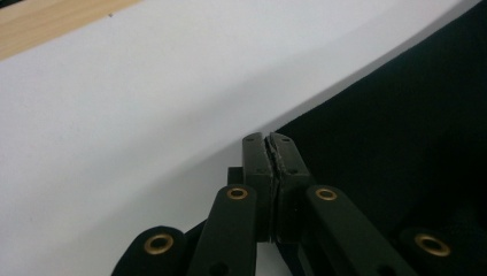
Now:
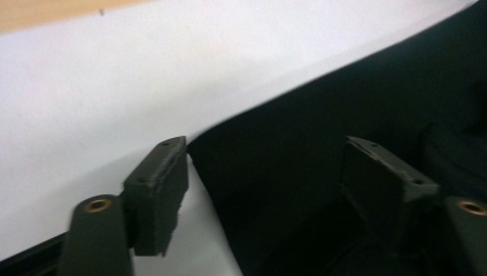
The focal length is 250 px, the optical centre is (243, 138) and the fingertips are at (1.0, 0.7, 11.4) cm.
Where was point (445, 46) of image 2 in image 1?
out of view
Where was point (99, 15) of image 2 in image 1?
[109, 17]
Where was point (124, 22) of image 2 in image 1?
[129, 20]
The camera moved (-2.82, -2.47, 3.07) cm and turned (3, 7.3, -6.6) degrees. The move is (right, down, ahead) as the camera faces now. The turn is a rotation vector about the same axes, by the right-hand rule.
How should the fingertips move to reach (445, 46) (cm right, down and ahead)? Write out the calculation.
Match in image 1: out of view, so can't triangulate
Depth ~ 22.5 cm
Right of the camera = (x - centre x) * depth / focal length = (445 - 243) * 22.5 / 250 = 18.2 cm
Down from the camera = (y - centre y) * depth / focal length = (46 - 138) * 22.5 / 250 = -8.3 cm
Offset = (right, down, depth) - fingertips = (18.2, -8.3, 22.5) - (1.0, 0.7, 11.4) = (17.2, -9.0, 11.1) cm
If I closed now, would that point be between the fingertips? no
